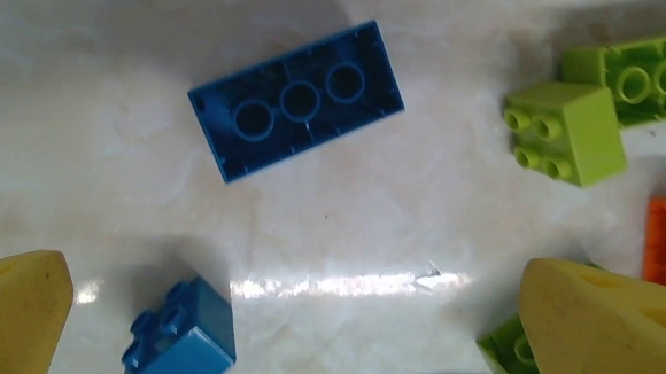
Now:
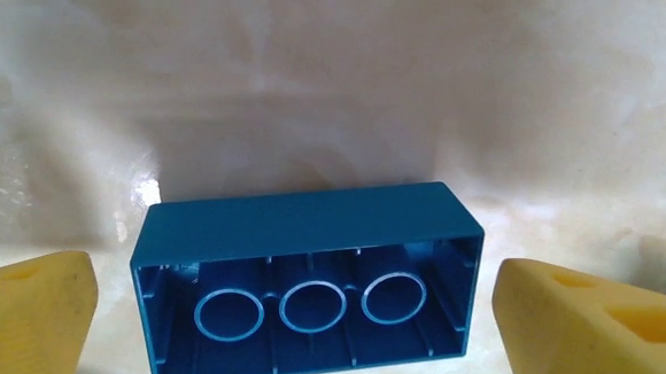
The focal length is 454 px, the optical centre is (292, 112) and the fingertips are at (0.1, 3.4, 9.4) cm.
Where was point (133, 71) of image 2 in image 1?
[159, 13]
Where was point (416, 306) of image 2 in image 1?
[361, 85]
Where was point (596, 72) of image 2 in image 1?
out of view
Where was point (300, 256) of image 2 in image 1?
[280, 68]
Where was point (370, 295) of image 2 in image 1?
[330, 83]
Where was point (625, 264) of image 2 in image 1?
[507, 54]
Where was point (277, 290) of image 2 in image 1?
[275, 96]
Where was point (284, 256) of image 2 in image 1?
[269, 66]
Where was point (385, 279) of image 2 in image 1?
[334, 70]
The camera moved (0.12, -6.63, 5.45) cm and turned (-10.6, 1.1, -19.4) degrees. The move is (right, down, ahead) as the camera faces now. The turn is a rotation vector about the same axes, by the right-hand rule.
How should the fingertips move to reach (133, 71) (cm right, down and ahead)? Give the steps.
In image 1: (159, 13)
Lens distortion: small
With the camera's turn undone = (159, 13) rotated by (10.6, -1.1, 19.4) degrees = (198, -123)
Shift in y = -123 − 71 = -194 px
Pixels from centre = -123 − 112 = -235 px
Depth = (focal length × move down − pixels from centre × move ahead) / shift = (454 × (-6.63) − (-235) × 5.45) / (-194) = (-3010.02 − (-1280.75)) / (-194) = -1729.27 / (-194) = 8.9 cm
Right of the camera = (x − centre x) × depth / focal length = (133 − 292) × 8.9 / 454 = -3.1 cm
Down from the camera = (y − centre y) × depth / focal length = (71 − 112) × 8.9 / 454 = -0.8 cm
Offset = (right, down, depth) − fingertips = (-3.1, -0.8, 8.9) − (0.1, 3.4, 9.4) = (-3.2, -4.2, -0.5) cm
Between the fingers? no
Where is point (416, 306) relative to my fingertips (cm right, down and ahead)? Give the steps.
In image 1: (361, 85)
Lens distortion: small
With the camera's turn undone = (361, 85) rotated by (10.6, -1.1, 19.4) degrees = (373, 25)
Shift in y = 25 − 306 = -281 px
Pixels from centre = 25 − 112 = -87 px
Depth = (focal length × move down − pixels from centre × move ahead) / shift = (454 × (-6.63) − (-87) × 5.45) / (-281) = (-3010.02 − (-474.15)) / (-281) = -2535.87 / (-281) = 9.0 cm
Right of the camera = (x − centre x) × depth / focal length = (416 − 292) × 9.0 / 454 = 2.5 cm
Down from the camera = (y − centre y) × depth / focal length = (306 − 112) × 9.0 / 454 = 3.8 cm
Offset = (right, down, depth) − fingertips = (2.5, 3.8, 9.0) − (0.1, 3.4, 9.4) = (2.4, 0.4, -0.4) cm
Between the fingers? maybe
